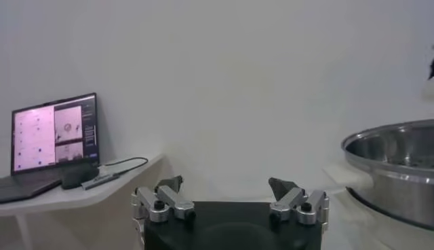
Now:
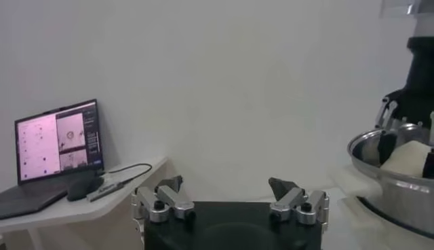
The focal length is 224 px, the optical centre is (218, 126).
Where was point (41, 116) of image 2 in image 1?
[39, 107]
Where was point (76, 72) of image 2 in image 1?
[77, 65]
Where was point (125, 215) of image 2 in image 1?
[118, 210]
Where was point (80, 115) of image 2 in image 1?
[78, 108]
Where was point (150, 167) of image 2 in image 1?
[146, 161]
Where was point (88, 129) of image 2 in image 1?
[86, 122]
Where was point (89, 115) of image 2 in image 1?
[88, 108]
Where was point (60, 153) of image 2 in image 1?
[56, 145]
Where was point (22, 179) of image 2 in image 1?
[16, 169]
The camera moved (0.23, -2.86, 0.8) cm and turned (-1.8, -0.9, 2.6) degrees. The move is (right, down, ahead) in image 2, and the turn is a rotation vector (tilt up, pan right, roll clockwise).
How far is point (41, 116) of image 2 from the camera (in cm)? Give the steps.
Same point in image 1: (39, 107)
Lens distortion: small
Corrected for the turn = (39, 107) rotated by (1.8, 0.9, -2.6) degrees = (43, 108)
Shift in y = 108 - 116 = -8 px, too small to triangulate
Estimated depth ≈ 82.1 cm
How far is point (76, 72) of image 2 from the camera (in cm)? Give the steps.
Same point in image 1: (77, 65)
Lens distortion: small
Corrected for the turn = (77, 65) rotated by (1.8, 0.9, -2.6) degrees = (78, 64)
Shift in y = 64 - 72 = -8 px, too small to triangulate
Estimated depth ≈ 80.2 cm
